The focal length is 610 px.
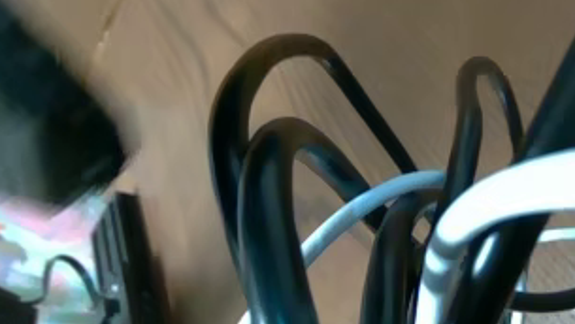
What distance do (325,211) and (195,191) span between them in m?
0.170

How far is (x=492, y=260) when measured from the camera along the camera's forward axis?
0.062 meters

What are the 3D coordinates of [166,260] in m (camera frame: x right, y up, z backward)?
(-0.099, -0.083, -0.534)

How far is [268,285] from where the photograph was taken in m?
0.066

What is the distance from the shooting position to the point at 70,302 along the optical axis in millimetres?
552

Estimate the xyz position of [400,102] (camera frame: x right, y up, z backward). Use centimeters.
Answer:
(6.4, 3.3, -33.8)

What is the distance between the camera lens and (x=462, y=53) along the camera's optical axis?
0.306 metres

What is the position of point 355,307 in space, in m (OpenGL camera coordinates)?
(0.037, -0.078, -0.323)

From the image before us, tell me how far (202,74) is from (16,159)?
1.769 ft

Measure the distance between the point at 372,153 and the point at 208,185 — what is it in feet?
0.648

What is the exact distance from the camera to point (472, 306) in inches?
2.50

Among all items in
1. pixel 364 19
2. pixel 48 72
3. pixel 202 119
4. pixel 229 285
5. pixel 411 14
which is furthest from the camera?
pixel 202 119

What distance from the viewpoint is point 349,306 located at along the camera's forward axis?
32.7cm

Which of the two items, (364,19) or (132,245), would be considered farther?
(132,245)

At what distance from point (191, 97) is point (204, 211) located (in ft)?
0.439

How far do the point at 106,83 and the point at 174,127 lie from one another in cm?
26.9

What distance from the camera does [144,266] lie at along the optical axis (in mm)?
549

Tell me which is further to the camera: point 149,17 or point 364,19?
point 149,17

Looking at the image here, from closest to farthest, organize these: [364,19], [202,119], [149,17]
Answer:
[364,19], [202,119], [149,17]

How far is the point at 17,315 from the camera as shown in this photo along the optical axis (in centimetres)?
43.1

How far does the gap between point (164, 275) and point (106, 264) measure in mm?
74

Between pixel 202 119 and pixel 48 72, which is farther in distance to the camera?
pixel 202 119

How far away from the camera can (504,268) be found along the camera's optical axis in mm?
61
